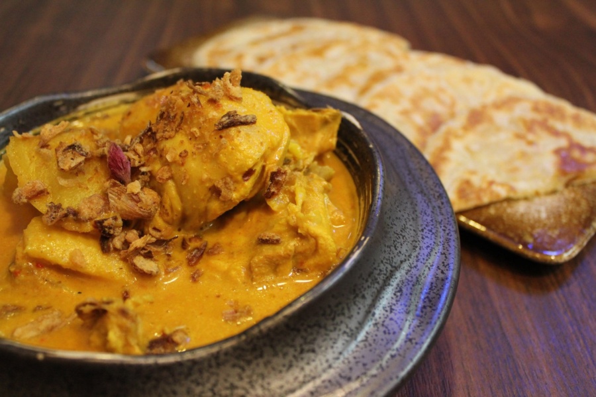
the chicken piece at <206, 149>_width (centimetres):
6.0
